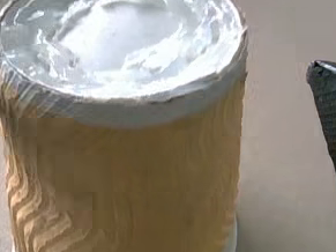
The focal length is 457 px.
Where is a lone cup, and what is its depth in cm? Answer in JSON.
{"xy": [121, 153], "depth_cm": 8.6}
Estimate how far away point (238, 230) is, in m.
0.14
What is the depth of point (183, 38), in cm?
9.4
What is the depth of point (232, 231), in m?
0.14
